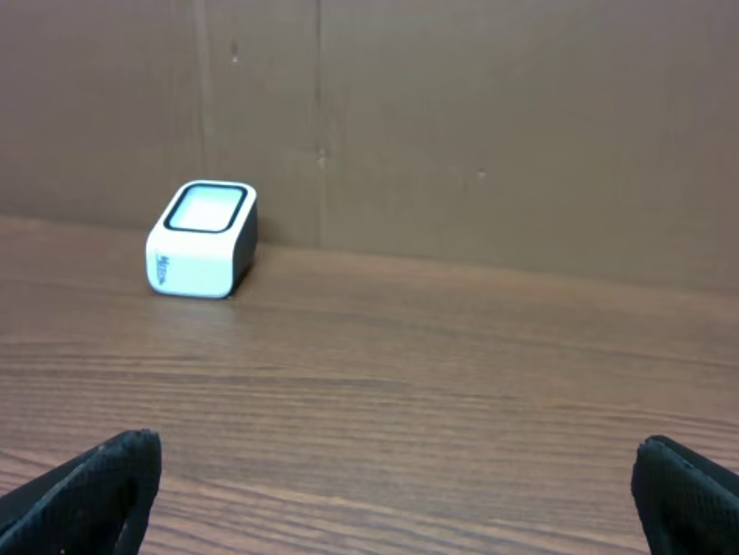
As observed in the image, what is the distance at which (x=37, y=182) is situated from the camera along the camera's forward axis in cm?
69.9

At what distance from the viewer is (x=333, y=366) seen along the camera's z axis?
42.7 centimetres

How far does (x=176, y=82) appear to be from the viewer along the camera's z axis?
602 mm

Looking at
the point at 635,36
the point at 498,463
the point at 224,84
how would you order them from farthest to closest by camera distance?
the point at 224,84, the point at 635,36, the point at 498,463

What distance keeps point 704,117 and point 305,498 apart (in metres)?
0.539

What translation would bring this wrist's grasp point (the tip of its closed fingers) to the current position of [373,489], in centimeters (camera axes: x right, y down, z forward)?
(-0.2, 9.8, 21.7)

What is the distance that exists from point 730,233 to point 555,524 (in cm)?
44.9

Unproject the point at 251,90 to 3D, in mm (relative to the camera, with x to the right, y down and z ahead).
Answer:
(-137, -218, 589)

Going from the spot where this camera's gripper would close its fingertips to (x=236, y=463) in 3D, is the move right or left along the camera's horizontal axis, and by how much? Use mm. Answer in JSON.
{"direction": "left", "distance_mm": 91}

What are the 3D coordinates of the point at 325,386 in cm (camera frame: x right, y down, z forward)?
(-3.5, 8.7, 40.3)

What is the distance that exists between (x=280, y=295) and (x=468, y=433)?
0.260 meters

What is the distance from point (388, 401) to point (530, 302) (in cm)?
23.2

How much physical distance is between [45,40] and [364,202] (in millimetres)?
425

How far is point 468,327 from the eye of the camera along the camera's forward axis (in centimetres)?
48.8

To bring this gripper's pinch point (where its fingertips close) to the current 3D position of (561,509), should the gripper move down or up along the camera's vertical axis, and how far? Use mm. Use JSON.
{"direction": "down", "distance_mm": 109}

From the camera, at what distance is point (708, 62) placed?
486mm

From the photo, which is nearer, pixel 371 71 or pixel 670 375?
pixel 670 375

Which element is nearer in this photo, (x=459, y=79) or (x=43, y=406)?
(x=43, y=406)

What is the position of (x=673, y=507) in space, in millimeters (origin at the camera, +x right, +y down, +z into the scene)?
(50, 38, 79)

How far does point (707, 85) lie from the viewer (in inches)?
19.48

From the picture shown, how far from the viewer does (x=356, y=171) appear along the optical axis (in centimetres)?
60.6

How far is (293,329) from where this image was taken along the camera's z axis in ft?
1.561

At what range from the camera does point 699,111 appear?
0.506 meters

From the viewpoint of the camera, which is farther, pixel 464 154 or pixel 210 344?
pixel 464 154

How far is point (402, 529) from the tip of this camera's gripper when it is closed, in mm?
223

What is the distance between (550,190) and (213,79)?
0.415 metres

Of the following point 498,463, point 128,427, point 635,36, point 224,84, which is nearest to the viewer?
point 498,463
